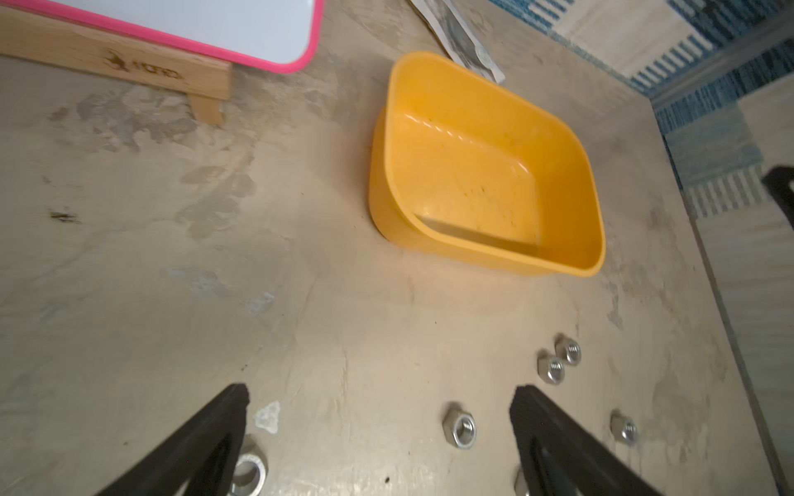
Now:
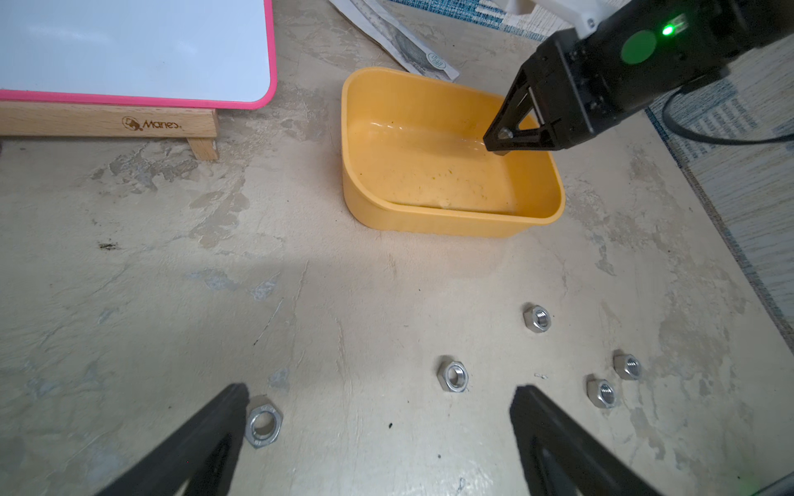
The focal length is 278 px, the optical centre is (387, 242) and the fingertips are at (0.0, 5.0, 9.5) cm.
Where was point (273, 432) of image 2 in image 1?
[254, 484]
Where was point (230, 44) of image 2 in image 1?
out of view
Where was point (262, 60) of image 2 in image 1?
[300, 14]
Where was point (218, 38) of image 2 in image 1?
out of view
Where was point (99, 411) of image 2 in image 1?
[27, 443]
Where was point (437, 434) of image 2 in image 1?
[435, 493]
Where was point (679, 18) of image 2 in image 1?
out of view
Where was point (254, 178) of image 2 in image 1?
[264, 157]
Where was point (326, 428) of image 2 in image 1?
[315, 479]
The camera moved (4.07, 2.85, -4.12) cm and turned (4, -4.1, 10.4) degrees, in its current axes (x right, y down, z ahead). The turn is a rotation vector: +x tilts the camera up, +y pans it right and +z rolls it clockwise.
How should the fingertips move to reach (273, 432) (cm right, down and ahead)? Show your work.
In image 1: (254, 484)
Lens distortion: small
Corrected for the turn = (254, 484) rotated by (-4, 4.1, -10.4) degrees = (318, 533)
Parallax in y = 533 - 432 = 101 px
Pixels from centre = 533 - 242 = 291 px
Depth = (focal length · move down - pixels from centre · move ahead) / parallax = (278 · 2.85 - 291 · (-4.12)) / 101 = (792.3 - (-1198.92)) / 101 = 1991.22 / 101 = 19.7 cm
Right of the camera ≈ -8.0 cm
Down from the camera ≈ 12.7 cm
From the fingertips = (right, down, depth) - fingertips = (-8.0, 12.7, 19.7) - (0.0, 5.0, 9.5) = (-8.0, 7.7, 10.2) cm
Between the fingers? no
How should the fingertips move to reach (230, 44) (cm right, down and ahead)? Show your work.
In image 1: out of view, so can't triangulate
Depth by eye ≈ 21.2 cm
Right of the camera ≈ -12.0 cm
Down from the camera ≈ -14.1 cm
From the fingertips = (right, down, depth) - fingertips = (-12.0, -14.1, 21.2) - (0.0, 5.0, 9.5) = (-12.0, -19.1, 11.7) cm
Between the fingers? no
